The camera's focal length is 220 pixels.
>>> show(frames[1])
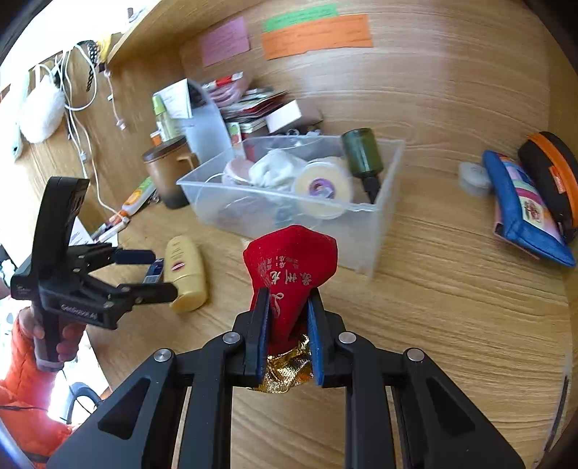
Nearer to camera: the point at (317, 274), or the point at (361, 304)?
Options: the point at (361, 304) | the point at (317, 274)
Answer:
the point at (317, 274)
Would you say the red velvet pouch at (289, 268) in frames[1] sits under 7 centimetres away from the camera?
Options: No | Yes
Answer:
No
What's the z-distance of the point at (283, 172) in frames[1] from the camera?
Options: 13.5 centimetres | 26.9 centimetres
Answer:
26.9 centimetres
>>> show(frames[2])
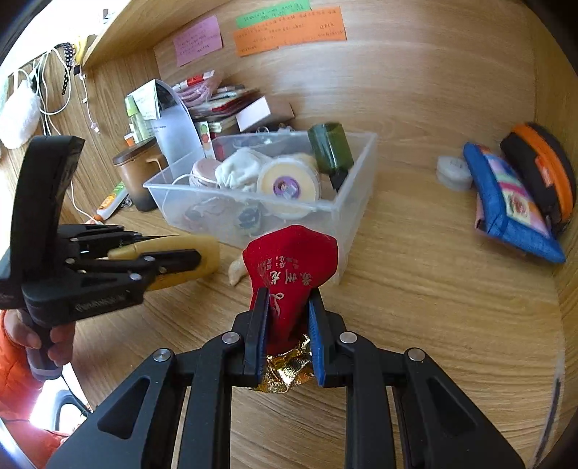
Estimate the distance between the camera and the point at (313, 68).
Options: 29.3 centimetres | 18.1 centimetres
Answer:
29.3 centimetres
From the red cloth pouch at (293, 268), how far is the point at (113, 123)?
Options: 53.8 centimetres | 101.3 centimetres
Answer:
53.8 centimetres
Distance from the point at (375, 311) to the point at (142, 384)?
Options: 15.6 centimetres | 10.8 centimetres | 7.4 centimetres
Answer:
15.6 centimetres
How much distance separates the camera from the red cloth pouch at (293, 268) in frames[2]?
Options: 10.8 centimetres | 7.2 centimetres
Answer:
10.8 centimetres
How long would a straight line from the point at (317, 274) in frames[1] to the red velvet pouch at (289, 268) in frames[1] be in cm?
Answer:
1.6 centimetres.
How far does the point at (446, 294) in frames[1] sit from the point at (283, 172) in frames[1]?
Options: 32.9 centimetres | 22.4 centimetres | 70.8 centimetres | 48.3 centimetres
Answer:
22.4 centimetres
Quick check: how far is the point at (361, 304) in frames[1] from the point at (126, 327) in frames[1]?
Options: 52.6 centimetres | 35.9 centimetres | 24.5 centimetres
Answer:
24.5 centimetres
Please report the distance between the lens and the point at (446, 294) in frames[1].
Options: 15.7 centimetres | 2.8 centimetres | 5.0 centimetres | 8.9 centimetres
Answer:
15.7 centimetres
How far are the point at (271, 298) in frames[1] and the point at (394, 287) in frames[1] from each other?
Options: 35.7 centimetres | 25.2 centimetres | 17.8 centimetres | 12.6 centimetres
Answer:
12.6 centimetres
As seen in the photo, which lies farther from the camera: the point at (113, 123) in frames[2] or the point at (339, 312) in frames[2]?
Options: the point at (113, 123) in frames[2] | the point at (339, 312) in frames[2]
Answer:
the point at (113, 123) in frames[2]
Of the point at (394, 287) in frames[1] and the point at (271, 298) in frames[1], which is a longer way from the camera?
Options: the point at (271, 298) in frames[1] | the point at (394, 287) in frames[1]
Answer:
the point at (394, 287) in frames[1]
